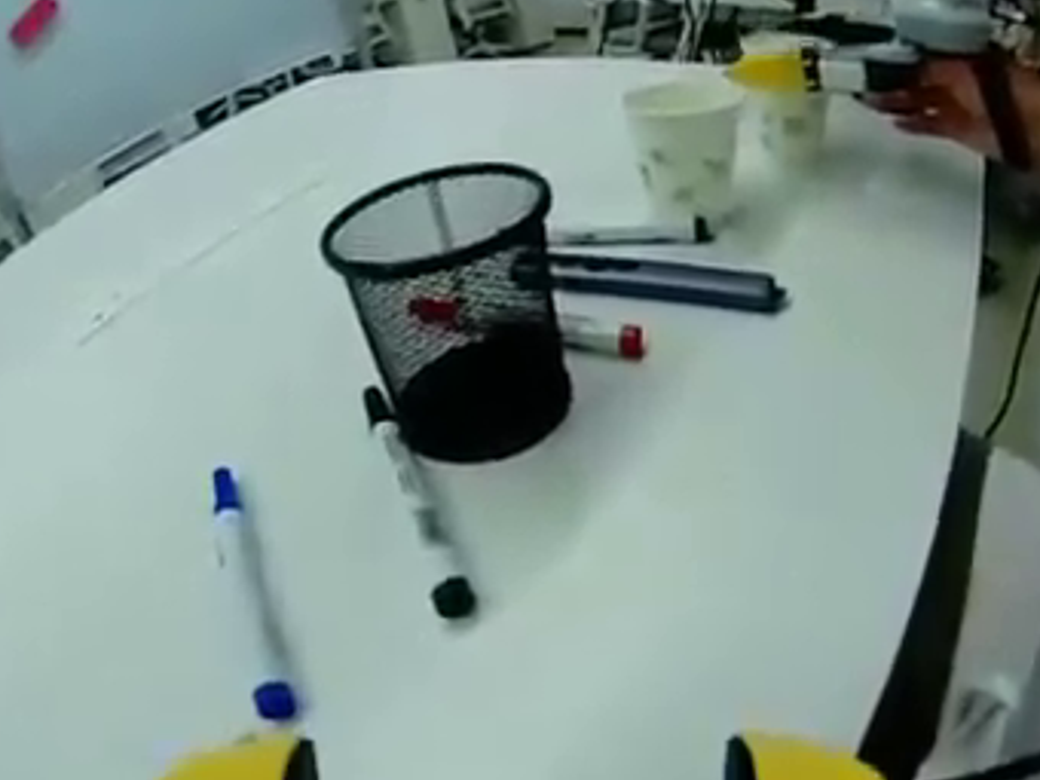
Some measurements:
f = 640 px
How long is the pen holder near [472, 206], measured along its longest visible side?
Along its longest axis, the pen holder near [472, 206] measures 0.126 metres.

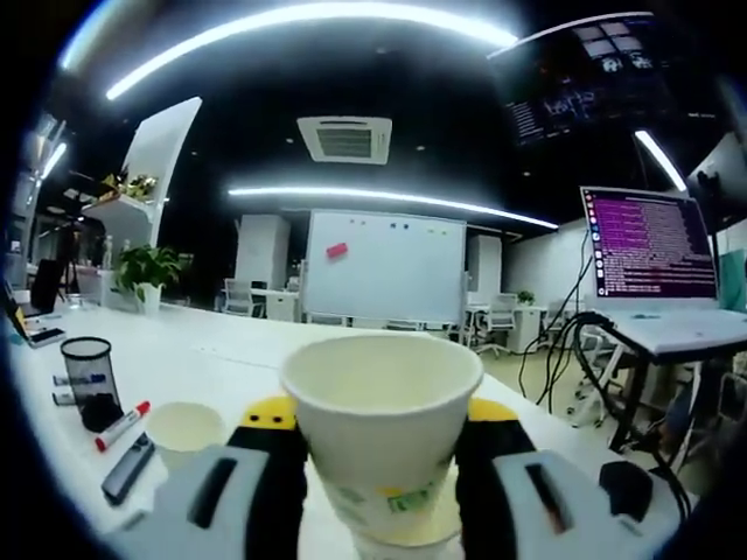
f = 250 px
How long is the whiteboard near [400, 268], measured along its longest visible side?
Along its longest axis, the whiteboard near [400, 268] measures 0.892 metres.

